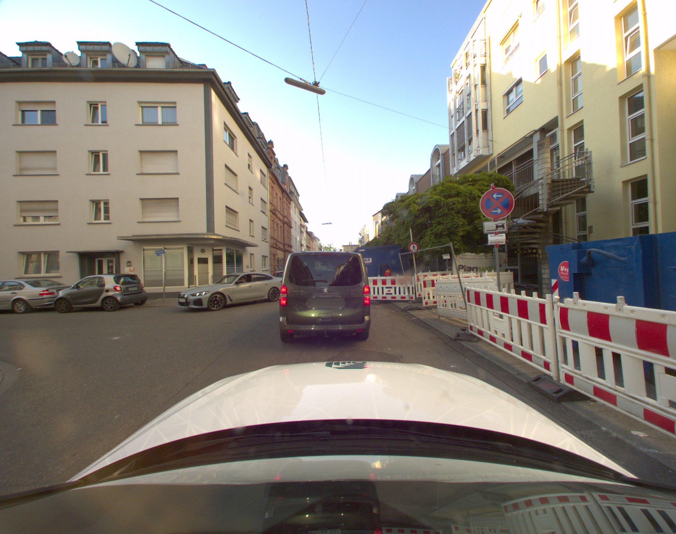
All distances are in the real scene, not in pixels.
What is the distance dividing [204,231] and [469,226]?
13.6 metres

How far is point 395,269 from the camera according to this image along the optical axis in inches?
492

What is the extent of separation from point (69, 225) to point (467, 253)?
68.2ft

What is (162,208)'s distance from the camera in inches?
569

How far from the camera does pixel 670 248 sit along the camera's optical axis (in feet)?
9.25

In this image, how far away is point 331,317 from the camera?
4.85m

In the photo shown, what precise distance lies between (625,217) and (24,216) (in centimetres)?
2812

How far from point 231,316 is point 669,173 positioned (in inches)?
561

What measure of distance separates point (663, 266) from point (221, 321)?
8.72 metres

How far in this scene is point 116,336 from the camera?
635 centimetres

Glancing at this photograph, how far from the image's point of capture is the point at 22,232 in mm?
14011

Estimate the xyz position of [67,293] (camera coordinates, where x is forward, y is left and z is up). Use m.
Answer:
(10.43, 11.35, -1.15)

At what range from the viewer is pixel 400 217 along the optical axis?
38.4ft

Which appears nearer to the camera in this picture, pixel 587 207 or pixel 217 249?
pixel 587 207

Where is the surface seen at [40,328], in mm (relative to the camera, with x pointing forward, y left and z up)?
(7318, 8754, -1805)

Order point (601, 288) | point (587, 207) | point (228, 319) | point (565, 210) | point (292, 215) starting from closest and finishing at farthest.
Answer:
1. point (601, 288)
2. point (228, 319)
3. point (587, 207)
4. point (565, 210)
5. point (292, 215)

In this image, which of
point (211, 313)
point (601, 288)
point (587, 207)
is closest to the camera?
point (601, 288)

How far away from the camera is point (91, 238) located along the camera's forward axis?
558 inches

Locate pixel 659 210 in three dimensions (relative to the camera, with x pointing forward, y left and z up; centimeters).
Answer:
(766, -958, 166)

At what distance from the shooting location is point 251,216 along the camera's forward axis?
2130 centimetres

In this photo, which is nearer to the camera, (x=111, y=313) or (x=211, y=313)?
(x=211, y=313)

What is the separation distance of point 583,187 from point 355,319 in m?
9.05

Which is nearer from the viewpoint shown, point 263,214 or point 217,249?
point 217,249
